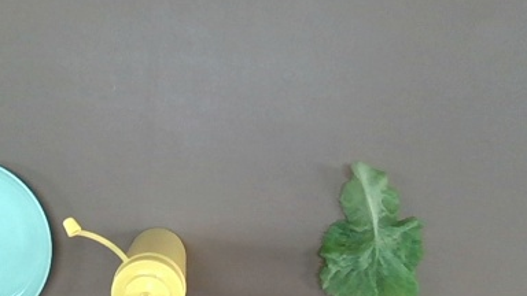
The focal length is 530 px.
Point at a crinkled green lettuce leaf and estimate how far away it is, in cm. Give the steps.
Position in the image: (372, 244)
Edges: (324, 232), (422, 244)
Apparent size = sqrt((422 - 324)^2 + (244 - 232)^2) = 99 px
Actual size ≈ 11.0 cm
Depth = focal length * actual size / apparent size = 530 * 11.0 / 99 = 58.9 cm
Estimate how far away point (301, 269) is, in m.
0.61
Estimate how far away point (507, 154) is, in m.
0.58
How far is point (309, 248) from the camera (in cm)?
60.4
